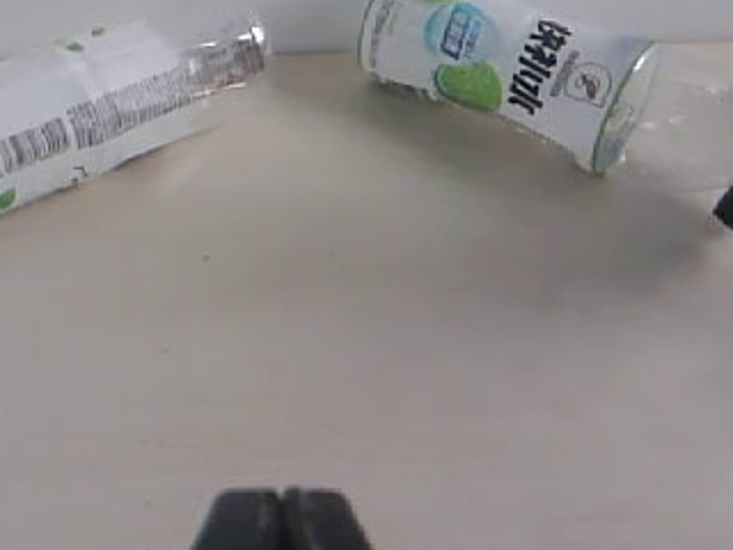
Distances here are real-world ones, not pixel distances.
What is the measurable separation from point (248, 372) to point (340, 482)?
63 mm

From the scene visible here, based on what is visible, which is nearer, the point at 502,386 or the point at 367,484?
the point at 367,484

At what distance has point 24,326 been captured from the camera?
0.450 meters

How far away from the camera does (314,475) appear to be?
413 millimetres

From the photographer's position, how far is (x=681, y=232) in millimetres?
559

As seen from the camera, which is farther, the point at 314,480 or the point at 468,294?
the point at 468,294

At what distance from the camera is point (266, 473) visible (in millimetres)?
411

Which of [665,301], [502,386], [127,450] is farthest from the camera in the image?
[665,301]

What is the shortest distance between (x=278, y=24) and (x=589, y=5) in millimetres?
187

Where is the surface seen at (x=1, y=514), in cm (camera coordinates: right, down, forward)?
(-12.6, 8.2, 38.1)

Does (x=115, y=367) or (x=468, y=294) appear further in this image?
(x=468, y=294)

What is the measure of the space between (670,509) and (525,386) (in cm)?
7.3

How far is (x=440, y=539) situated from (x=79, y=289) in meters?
0.185

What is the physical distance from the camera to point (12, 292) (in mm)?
464

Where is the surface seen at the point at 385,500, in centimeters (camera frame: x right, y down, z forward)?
(0.7, 8.2, 41.0)

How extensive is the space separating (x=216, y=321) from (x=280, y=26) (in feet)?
0.755

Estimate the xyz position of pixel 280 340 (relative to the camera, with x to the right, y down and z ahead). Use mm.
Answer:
(-36, 27, 464)

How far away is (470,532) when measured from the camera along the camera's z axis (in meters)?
0.405

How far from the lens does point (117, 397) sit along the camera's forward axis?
0.428 m

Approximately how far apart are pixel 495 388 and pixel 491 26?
0.200 metres

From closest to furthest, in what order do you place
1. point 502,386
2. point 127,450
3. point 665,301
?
1. point 127,450
2. point 502,386
3. point 665,301

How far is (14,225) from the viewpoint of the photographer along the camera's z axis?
0.497 m

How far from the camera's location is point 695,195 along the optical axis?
58.5 cm
